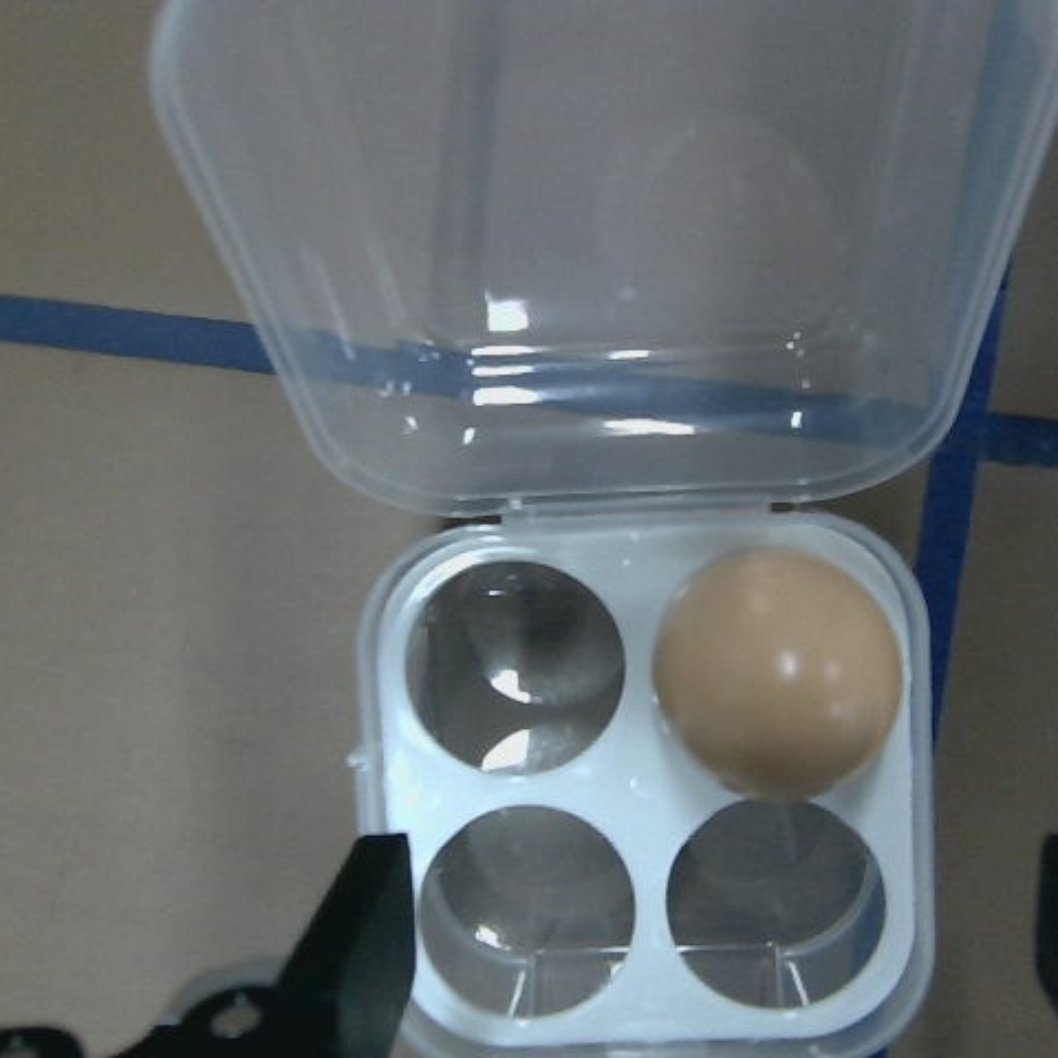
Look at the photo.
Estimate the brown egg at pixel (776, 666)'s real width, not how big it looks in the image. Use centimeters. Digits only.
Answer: 3.9
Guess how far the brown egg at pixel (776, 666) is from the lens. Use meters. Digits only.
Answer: 0.160
